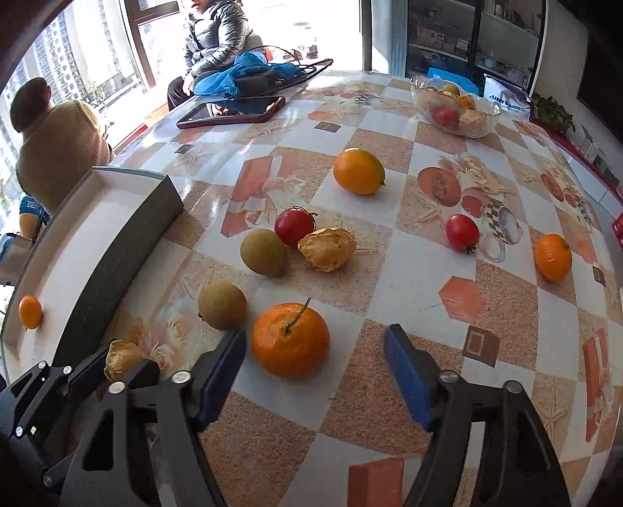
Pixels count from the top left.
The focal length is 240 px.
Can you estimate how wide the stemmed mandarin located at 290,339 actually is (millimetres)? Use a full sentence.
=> The width of the stemmed mandarin located at 290,339 is 35 millimetres.
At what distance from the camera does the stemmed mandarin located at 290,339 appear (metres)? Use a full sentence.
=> Measured from the camera, the stemmed mandarin located at 290,339 is 0.093 metres away.
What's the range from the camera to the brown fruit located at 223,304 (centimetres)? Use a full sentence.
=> Relative to the camera, the brown fruit located at 223,304 sits at a depth of 11.3 centimetres.
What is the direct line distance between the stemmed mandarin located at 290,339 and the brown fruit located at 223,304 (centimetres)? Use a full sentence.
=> The stemmed mandarin located at 290,339 and the brown fruit located at 223,304 are 4.2 centimetres apart.
